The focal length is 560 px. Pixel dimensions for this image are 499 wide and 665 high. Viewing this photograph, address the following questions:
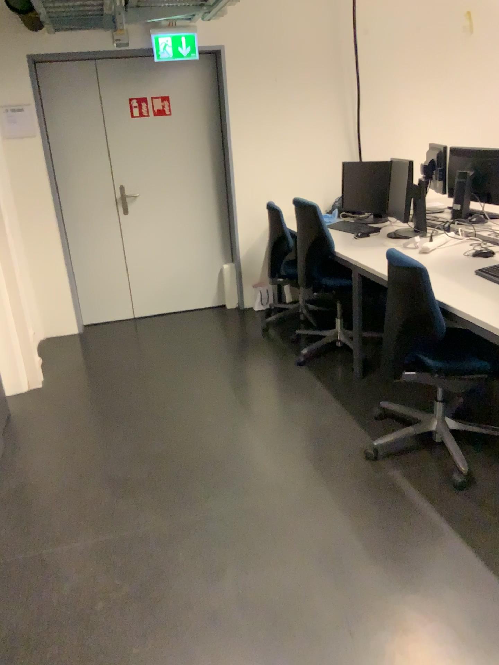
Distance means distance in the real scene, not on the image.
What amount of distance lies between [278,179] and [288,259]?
734 millimetres

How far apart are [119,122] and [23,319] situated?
5.81 feet

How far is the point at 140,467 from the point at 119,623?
0.88 metres

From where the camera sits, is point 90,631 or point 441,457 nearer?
point 90,631

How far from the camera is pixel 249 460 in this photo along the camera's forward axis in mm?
2627

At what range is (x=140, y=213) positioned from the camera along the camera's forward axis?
4.48 metres

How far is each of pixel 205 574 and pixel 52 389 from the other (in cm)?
193

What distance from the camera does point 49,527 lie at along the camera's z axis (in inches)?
88.8

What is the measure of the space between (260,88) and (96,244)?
5.77 ft

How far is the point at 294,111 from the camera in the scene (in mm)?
4348

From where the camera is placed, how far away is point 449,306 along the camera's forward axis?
229 centimetres

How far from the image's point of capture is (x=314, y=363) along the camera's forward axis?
11.8 feet

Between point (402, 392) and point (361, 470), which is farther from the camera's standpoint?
point (402, 392)

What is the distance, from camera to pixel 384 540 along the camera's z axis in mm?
2062

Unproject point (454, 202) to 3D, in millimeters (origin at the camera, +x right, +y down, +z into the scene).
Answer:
(1385, -823, 3734)

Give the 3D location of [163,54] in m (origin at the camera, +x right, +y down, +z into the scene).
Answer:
(-0.60, -1.93, 3.97)

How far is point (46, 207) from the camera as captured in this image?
13.8 ft

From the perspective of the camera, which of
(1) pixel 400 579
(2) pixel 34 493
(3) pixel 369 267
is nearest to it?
(1) pixel 400 579

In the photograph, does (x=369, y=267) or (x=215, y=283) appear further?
(x=215, y=283)

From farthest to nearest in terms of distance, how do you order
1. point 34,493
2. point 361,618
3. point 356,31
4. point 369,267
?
point 356,31, point 369,267, point 34,493, point 361,618

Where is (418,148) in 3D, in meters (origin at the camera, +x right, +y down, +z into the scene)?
(1.41, -1.47, 4.61)

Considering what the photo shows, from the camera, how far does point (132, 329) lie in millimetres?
4445

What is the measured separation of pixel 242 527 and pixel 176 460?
1.96 feet
